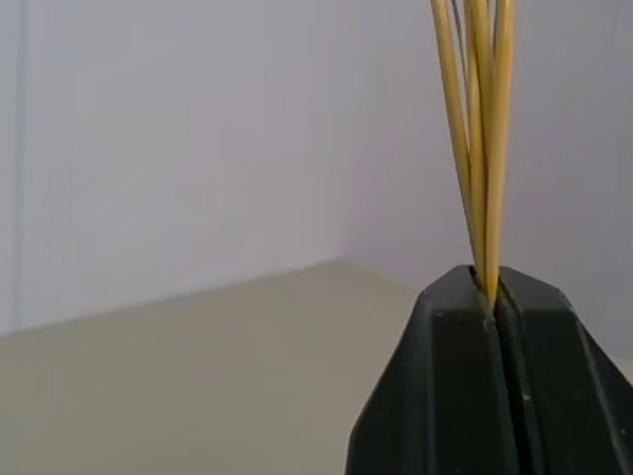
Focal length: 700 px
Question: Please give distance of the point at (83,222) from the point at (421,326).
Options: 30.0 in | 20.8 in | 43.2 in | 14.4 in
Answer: 20.8 in

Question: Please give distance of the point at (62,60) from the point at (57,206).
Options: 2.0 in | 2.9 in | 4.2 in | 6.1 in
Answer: 4.2 in

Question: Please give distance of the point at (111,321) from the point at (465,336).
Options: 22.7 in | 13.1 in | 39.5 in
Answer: 22.7 in

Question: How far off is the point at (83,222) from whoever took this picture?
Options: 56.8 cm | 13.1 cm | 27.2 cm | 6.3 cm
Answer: 56.8 cm

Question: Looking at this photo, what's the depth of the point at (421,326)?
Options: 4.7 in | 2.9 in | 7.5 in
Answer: 2.9 in

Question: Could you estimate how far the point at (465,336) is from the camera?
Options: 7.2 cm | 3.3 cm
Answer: 7.2 cm

